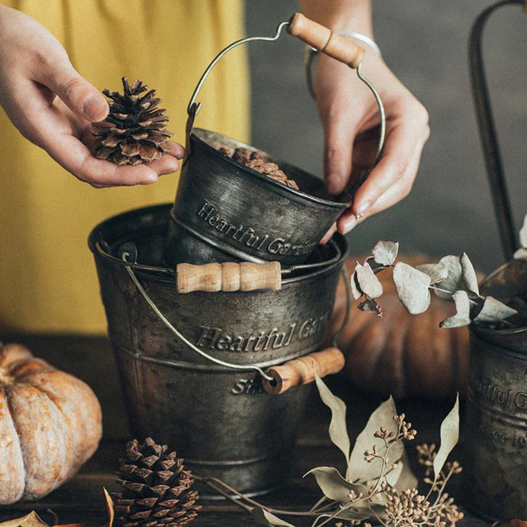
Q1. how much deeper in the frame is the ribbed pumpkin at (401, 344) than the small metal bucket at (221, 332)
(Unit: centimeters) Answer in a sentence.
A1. I'd say 17.8 centimetres.

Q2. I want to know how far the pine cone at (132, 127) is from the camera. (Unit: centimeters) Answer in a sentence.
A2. I'd estimate 63.5 centimetres.

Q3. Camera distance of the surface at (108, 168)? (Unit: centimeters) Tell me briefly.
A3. Around 62.7 centimetres.

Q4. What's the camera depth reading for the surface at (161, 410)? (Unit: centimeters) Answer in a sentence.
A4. I'd say 68.8 centimetres.

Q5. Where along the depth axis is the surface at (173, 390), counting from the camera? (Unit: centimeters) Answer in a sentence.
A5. The camera is 67.8 centimetres from the surface at (173, 390).

